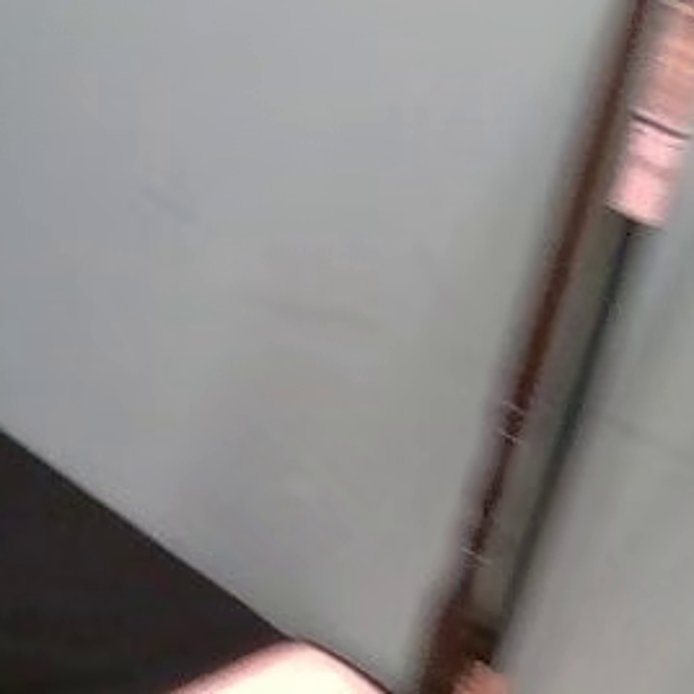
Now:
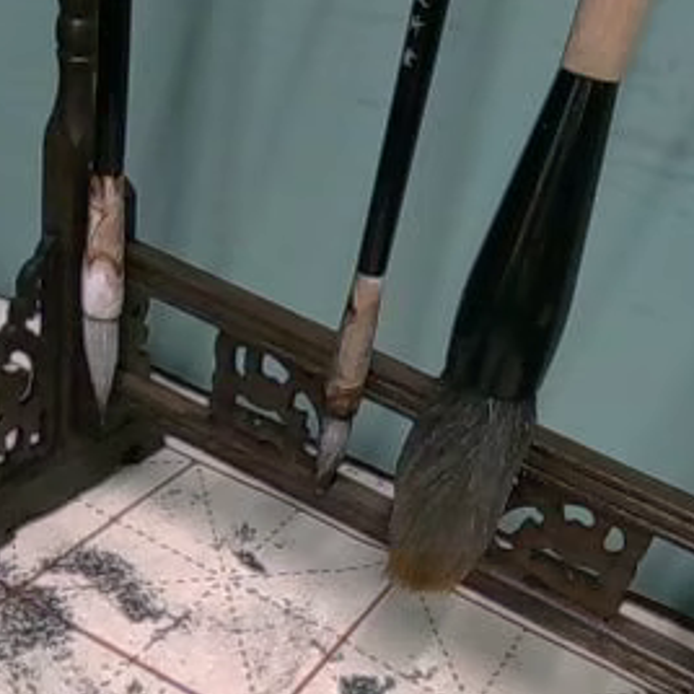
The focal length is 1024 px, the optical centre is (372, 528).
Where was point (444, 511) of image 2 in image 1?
out of view
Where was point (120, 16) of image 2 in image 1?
[534, 541]
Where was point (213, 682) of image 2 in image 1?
out of view
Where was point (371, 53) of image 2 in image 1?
out of view
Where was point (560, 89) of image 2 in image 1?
out of view
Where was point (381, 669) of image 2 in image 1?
out of view
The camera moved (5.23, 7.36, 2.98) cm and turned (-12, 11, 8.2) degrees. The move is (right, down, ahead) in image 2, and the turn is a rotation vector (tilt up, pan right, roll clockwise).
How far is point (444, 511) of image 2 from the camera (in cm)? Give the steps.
Same point in image 1: out of view, so can't triangulate
Estimated depth ≈ 26.1 cm
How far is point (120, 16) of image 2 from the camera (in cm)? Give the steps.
Same point in image 1: (534, 541)
Lens distortion: small
With the camera's turn undone = (534, 541) rotated by (12, -11, -8.2) degrees = (322, 316)
Parallax in y = 316 - 16 = 300 px
Pixels from centre = 316 - 528 = -212 px
Depth = (focal length · move down - pixels from centre · move ahead) / parallax = (1024 · 7.36 - (-212) · 2.98) / 300 = (7536.64 - (-631.76)) / 300 = 8168.4 / 300 = 27.2 cm
